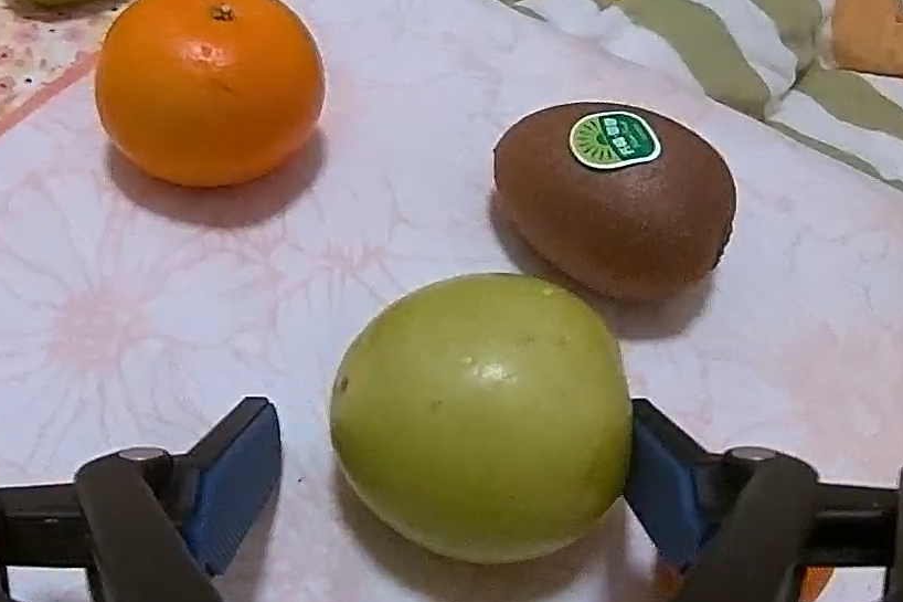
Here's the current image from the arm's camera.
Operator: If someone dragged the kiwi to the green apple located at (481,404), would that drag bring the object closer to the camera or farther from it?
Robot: closer
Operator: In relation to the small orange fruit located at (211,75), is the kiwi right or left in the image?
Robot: right
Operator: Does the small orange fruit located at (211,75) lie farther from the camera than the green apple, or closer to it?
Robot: farther
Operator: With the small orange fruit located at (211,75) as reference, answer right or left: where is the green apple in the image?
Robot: right
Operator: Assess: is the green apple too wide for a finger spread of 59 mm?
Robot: no
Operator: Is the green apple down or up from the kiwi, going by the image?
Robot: down
